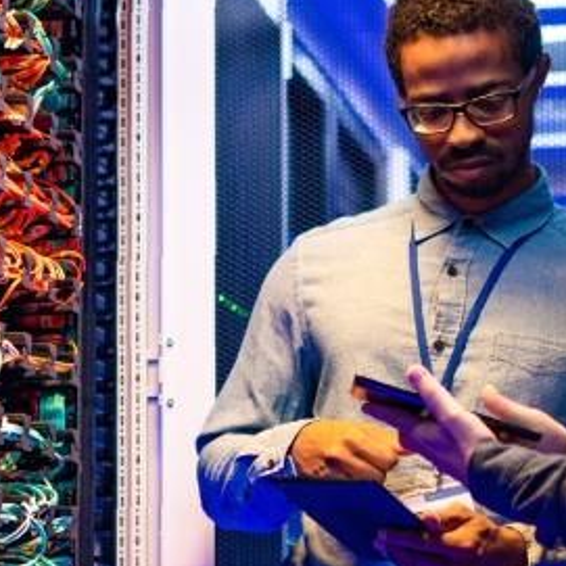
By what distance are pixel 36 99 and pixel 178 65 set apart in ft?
0.90

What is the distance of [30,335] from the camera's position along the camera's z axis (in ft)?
11.4

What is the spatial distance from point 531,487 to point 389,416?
0.95 ft

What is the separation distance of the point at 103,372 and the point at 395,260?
931 mm

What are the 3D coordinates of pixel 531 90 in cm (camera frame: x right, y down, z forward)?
(35, -27, 277)

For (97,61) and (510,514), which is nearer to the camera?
(510,514)

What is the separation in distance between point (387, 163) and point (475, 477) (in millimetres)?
1529

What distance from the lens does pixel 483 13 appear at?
2747 mm

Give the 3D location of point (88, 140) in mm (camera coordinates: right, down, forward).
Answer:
(-354, -259, 3614)

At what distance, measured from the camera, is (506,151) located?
2754mm

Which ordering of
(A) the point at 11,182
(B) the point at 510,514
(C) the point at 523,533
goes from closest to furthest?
(B) the point at 510,514
(C) the point at 523,533
(A) the point at 11,182

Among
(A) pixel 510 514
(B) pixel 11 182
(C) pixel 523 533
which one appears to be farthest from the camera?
(B) pixel 11 182

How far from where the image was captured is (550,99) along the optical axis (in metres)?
3.50

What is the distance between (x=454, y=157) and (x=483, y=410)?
1.84ft

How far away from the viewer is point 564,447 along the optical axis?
7.51 ft

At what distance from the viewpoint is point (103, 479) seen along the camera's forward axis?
140 inches

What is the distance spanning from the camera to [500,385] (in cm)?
266

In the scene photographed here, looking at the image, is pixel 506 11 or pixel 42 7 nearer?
pixel 506 11

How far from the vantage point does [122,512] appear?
11.4 feet

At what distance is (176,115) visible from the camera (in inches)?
139

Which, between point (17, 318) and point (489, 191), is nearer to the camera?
point (489, 191)

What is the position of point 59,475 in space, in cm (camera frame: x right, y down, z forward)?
(-39, 34, 345)

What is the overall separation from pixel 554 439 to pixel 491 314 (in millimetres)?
469
